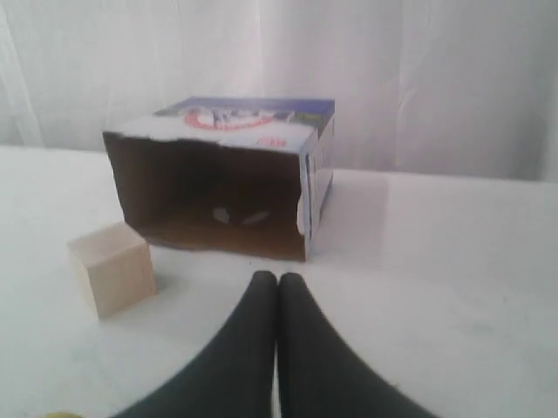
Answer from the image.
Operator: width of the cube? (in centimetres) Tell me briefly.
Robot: About 7.1 centimeters.
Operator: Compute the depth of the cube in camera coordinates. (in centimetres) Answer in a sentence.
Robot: The camera is 41.3 centimeters from the cube.
